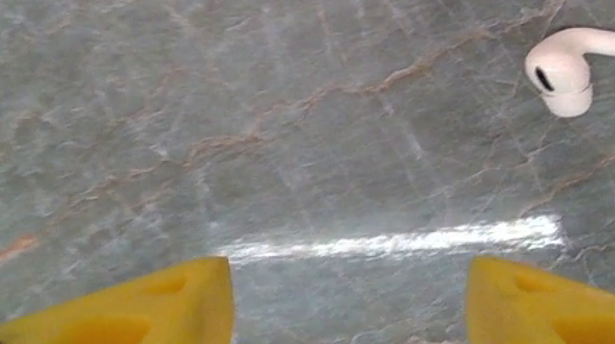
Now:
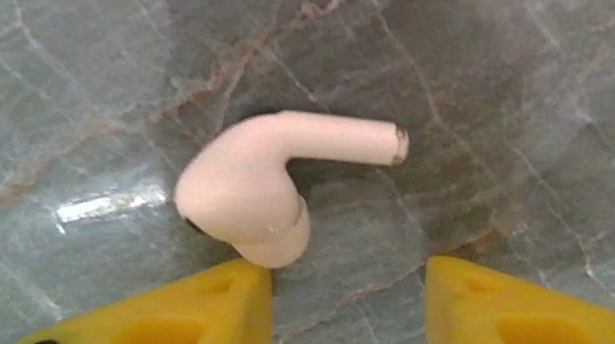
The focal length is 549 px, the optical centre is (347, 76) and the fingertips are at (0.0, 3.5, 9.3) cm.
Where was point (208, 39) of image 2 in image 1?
out of view
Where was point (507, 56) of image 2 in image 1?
out of view
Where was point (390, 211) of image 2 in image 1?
out of view
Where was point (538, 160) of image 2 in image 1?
out of view
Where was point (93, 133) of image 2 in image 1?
[471, 37]
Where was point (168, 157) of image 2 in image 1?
[510, 53]
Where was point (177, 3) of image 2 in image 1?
out of view
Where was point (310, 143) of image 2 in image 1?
[599, 43]
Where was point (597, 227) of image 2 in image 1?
out of view
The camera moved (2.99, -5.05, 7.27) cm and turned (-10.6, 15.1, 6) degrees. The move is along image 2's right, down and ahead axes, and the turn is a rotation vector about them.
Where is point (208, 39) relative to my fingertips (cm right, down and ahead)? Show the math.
Match in image 1: out of view, so can't triangulate
Depth by eye ≈ 7.8 cm
Right of the camera = (x - centre x) · depth / focal length = (208 - 347) · 7.8 / 549 = -2.0 cm
Down from the camera = (y - centre y) · depth / focal length = (39 - 76) · 7.8 / 549 = -0.5 cm
From the fingertips = (right, down, depth) - fingertips = (-2.0, -0.5, 7.8) - (0.0, 3.5, 9.3) = (-2.0, -4.0, -1.5) cm
Between the fingers? no
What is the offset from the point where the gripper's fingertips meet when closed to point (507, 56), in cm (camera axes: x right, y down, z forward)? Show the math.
Match in image 1: out of view, so can't triangulate
Depth by eye ≈ 8.0 cm
Right of the camera = (x - centre x) · depth / focal length = (507 - 347) · 8.0 / 549 = 2.3 cm
Down from the camera = (y - centre y) · depth / focal length = (56 - 76) · 8.0 / 549 = -0.3 cm
From the fingertips = (right, down, depth) - fingertips = (2.3, -0.3, 8.0) - (0.0, 3.5, 9.3) = (2.3, -3.8, -1.3) cm
Between the fingers? no
